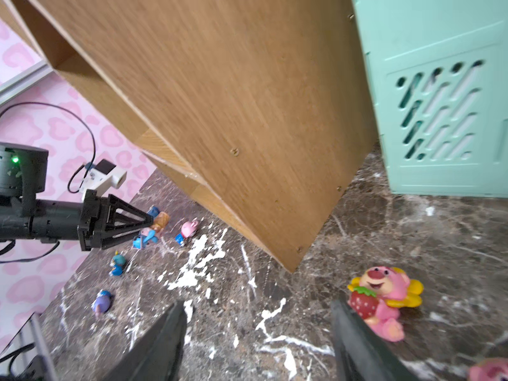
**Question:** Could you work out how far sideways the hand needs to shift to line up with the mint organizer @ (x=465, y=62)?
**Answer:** It comes to 13.9 centimeters right.

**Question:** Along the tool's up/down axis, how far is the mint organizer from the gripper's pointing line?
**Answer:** Approximately 9.6 centimeters up.

